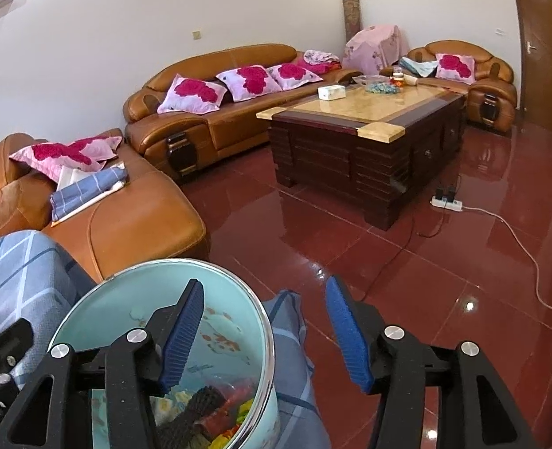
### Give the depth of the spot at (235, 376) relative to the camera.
It's 34 centimetres away.

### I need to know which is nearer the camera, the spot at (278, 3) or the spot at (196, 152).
I'd say the spot at (196, 152).

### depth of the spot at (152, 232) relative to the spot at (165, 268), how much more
Just about 52 centimetres.

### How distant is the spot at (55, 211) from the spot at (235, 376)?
They're about 104 centimetres apart.

